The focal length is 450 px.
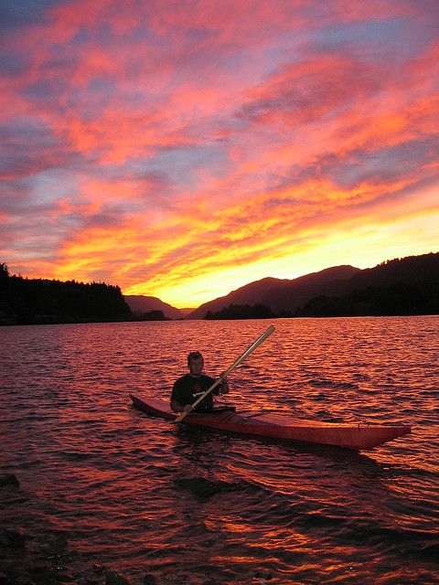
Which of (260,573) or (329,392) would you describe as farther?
(329,392)

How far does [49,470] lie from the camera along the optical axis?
9078 millimetres

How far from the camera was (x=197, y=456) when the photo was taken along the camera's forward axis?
10.1 m

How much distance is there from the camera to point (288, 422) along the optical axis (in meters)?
10.8

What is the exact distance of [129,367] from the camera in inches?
1190

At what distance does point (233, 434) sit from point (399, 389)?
9.09 m

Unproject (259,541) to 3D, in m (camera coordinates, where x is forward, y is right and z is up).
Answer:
(5.88, 0.52, -3.23)

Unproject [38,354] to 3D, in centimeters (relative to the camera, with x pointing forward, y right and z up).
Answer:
(4469, -1783, -609)

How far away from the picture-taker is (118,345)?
5775 centimetres

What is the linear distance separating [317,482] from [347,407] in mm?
7149

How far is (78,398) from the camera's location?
1791 cm

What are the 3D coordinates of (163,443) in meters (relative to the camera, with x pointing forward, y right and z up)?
(11.18, -1.39, -3.74)

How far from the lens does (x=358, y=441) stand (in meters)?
9.41

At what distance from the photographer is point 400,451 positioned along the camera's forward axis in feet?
31.5

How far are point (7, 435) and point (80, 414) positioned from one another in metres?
2.93

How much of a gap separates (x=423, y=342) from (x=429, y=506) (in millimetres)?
41555

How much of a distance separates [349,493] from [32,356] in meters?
40.2

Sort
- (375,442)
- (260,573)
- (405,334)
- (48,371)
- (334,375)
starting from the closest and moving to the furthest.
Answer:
1. (260,573)
2. (375,442)
3. (334,375)
4. (48,371)
5. (405,334)

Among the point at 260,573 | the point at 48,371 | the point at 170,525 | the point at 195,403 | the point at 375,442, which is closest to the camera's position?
the point at 260,573

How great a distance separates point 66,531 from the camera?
6.32 metres

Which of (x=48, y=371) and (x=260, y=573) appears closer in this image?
(x=260, y=573)

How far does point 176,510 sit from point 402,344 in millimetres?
40788

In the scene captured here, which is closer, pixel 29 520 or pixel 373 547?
pixel 373 547
